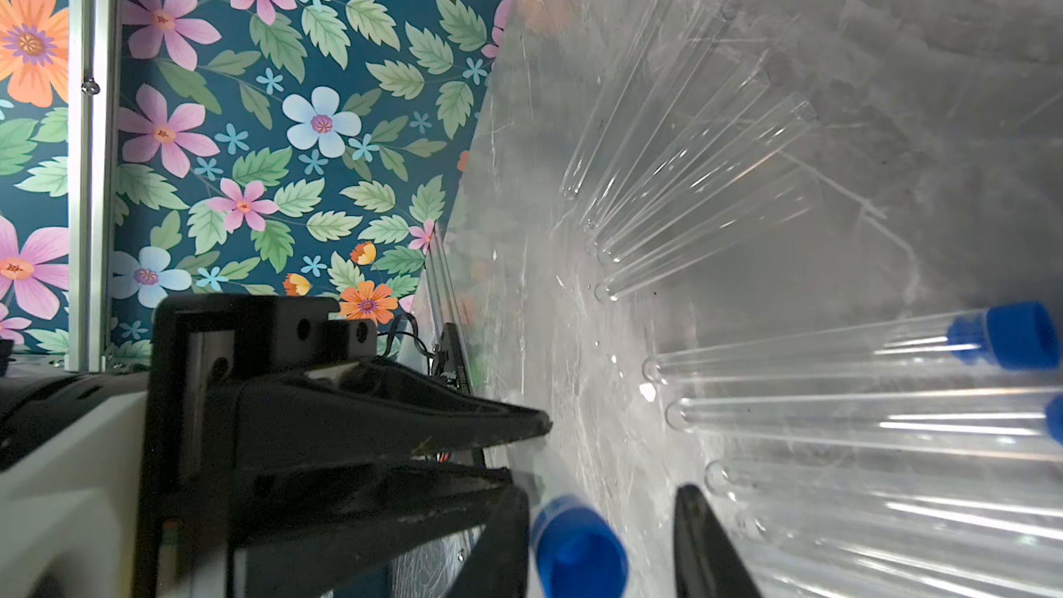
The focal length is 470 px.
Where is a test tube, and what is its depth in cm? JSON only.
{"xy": [1004, 337], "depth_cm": 12.5}
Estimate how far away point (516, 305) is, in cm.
40.7
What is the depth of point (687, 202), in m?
0.241
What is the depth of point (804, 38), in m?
0.195
